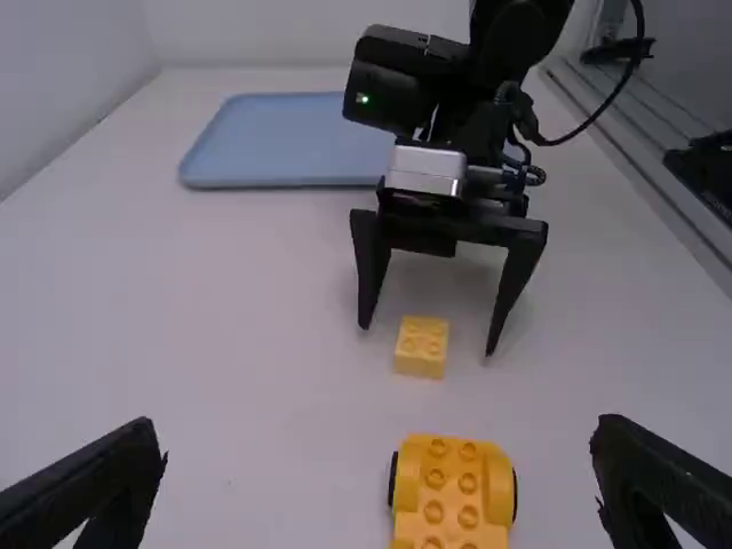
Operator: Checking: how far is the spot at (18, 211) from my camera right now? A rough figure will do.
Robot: 454 mm
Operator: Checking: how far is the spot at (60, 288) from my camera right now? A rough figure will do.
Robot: 362 mm
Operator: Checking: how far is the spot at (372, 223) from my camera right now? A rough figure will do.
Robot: 293 mm
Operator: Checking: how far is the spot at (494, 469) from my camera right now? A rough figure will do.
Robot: 212 mm
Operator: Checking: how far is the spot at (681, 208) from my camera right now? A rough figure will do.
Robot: 413 mm
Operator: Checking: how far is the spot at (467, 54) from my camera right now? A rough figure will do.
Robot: 308 mm
